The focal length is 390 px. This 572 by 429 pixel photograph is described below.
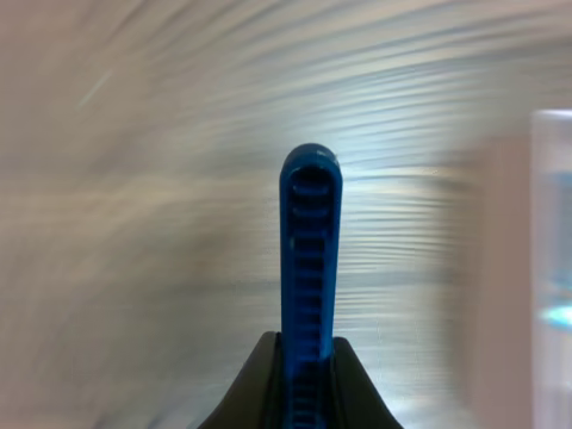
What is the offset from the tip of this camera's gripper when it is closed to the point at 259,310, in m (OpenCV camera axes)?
(-0.020, 0.030, 0.162)

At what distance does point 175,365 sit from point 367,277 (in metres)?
0.141

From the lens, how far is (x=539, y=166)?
0.250m

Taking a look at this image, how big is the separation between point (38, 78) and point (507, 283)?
0.330 m

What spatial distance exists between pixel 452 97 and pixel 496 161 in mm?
52

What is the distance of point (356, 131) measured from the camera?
0.247 metres

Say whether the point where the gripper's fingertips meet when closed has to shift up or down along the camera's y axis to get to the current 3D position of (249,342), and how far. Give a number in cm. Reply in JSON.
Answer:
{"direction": "down", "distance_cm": 5.2}

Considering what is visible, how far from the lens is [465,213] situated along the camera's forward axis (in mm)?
253

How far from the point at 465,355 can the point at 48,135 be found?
0.310 metres

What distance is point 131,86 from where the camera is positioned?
0.243 m

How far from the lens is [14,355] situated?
0.258 meters

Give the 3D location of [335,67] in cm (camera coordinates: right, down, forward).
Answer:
(3.1, -9.3, 24.3)

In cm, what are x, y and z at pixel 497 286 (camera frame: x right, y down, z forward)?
(14.4, 4.9, 25.7)

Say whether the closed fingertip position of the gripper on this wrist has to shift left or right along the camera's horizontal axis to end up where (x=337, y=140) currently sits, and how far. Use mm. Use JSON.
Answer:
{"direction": "right", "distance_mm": 30}

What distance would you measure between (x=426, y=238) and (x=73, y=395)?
25.7 centimetres

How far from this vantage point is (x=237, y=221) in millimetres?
252

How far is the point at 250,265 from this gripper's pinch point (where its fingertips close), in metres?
0.161

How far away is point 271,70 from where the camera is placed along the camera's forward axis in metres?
0.243

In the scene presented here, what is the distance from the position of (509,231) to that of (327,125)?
142 millimetres

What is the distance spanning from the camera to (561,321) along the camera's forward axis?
0.260m

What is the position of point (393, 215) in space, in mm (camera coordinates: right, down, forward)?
(71, 0, 253)

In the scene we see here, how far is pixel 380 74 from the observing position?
0.801 feet
